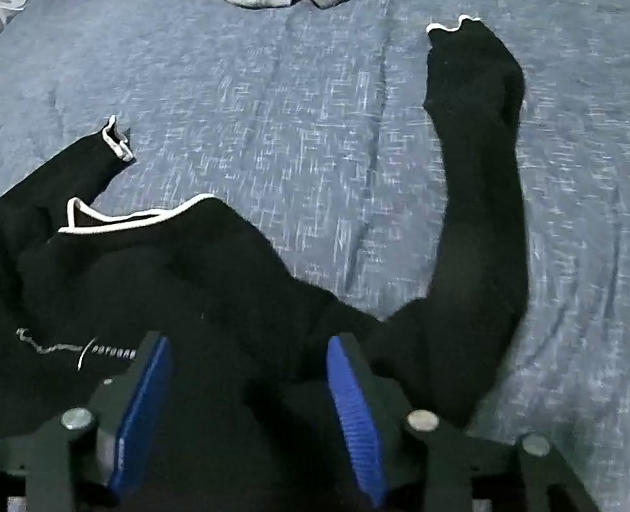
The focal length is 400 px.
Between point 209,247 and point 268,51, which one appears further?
point 268,51

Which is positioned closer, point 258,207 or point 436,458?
point 436,458

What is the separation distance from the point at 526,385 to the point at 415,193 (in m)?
0.15

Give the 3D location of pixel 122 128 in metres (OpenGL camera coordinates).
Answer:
(-0.206, 0.141, -0.386)

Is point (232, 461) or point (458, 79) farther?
point (458, 79)

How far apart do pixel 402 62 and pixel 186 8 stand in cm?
34.2

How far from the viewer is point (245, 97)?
1.169ft

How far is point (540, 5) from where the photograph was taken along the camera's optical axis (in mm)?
330

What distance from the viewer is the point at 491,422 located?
0.676 ft

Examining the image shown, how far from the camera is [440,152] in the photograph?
285mm

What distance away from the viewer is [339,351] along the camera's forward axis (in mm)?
109

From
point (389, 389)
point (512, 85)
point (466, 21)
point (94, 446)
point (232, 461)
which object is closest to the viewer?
point (94, 446)

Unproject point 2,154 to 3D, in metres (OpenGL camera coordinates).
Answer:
(-0.451, 0.150, -0.445)

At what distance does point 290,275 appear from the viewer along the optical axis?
10.33 inches

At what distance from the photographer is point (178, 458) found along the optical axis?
0.19 metres

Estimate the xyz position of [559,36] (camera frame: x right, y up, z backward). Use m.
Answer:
(0.258, 0.213, -0.306)

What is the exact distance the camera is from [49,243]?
29.3 cm

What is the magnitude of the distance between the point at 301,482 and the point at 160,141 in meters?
0.32

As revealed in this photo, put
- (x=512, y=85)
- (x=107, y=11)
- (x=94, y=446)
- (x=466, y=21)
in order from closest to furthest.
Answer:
(x=94, y=446) < (x=512, y=85) < (x=466, y=21) < (x=107, y=11)

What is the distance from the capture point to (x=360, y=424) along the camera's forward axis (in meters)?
0.09

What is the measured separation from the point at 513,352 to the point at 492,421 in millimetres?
42

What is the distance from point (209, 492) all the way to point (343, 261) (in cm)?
16.6

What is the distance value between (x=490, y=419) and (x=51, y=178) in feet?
1.47
